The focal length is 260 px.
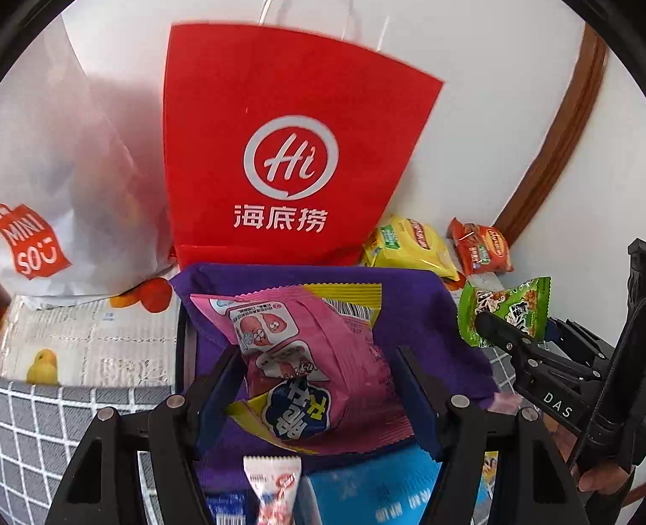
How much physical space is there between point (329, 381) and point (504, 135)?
0.54m

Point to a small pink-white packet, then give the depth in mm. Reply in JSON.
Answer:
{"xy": [275, 496], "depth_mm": 119}

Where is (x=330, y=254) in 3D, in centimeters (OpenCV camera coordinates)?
(0.9, -0.9, 30.9)

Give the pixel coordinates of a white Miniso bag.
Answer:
(60, 192)

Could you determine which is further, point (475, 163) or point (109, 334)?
point (475, 163)

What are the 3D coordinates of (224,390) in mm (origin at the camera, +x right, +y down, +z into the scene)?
(-36, 46, 82)

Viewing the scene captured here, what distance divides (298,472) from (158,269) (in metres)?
0.26

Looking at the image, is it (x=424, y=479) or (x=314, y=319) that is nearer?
(x=314, y=319)

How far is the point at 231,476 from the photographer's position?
0.13 meters

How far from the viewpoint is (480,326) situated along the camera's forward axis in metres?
0.16

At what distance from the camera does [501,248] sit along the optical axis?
0.49 meters

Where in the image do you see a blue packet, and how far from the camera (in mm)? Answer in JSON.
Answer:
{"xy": [381, 492], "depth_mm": 124}

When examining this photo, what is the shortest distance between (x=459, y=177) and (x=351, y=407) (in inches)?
18.69

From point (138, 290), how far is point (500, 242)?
67.8 cm

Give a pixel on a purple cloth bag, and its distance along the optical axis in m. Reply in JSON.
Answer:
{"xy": [440, 327], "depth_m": 0.314}

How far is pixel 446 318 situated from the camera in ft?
1.04

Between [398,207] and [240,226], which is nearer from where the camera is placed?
[240,226]

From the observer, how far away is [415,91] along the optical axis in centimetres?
18.1

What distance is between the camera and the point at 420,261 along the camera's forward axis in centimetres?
37.2

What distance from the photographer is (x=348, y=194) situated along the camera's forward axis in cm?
25.6

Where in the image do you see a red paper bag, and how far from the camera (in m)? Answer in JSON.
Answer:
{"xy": [280, 166], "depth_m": 0.219}

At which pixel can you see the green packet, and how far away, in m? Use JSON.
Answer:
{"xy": [508, 310], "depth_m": 0.152}

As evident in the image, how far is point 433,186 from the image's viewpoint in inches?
16.92
